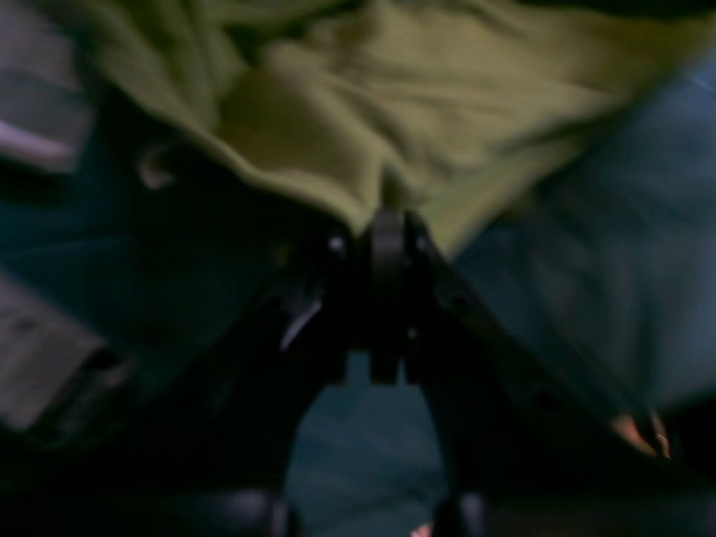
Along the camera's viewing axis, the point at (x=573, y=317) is 10.3 inches out.
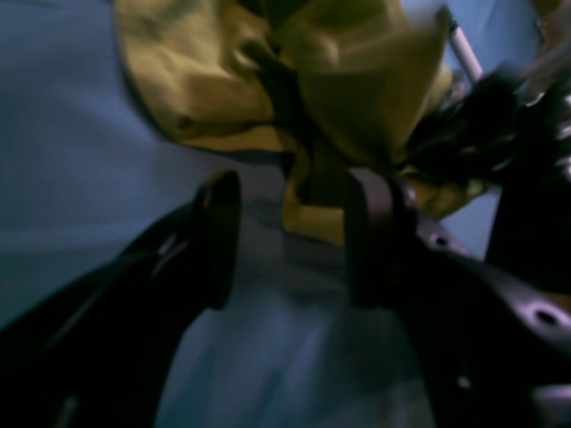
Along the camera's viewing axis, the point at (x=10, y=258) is 5.6 inches out.
